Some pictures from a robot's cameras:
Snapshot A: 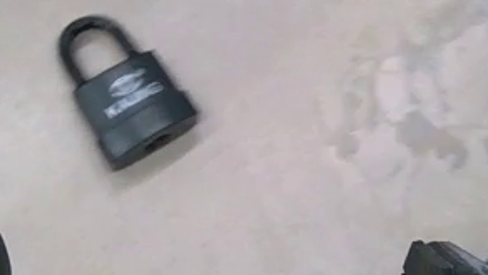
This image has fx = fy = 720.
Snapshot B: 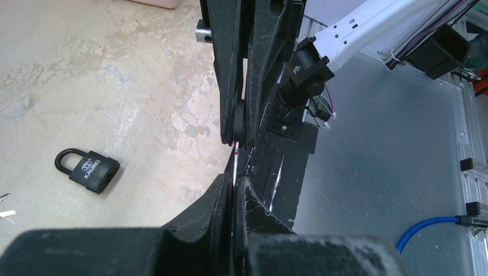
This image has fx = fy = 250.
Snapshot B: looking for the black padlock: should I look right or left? left
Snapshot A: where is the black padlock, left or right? left
